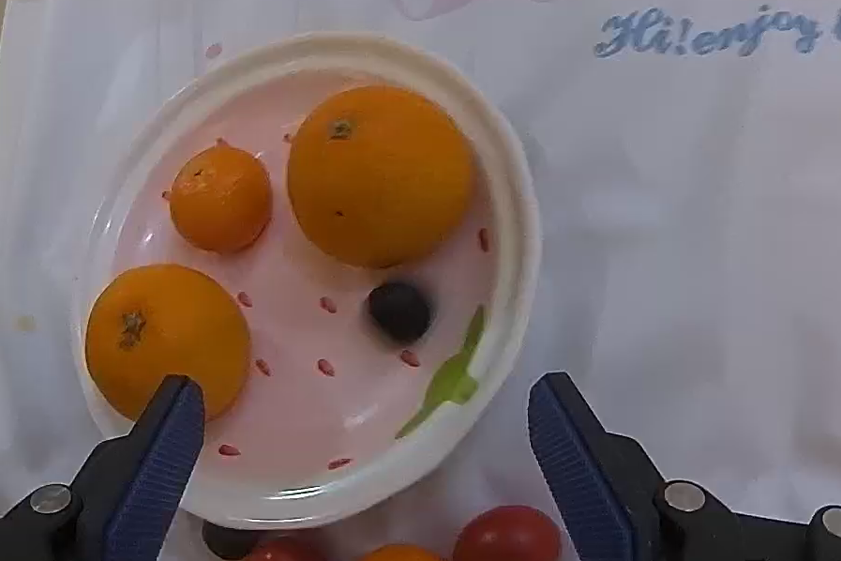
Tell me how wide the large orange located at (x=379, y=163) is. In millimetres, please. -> 62 millimetres.
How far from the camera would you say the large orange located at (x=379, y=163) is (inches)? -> 7.0 inches.
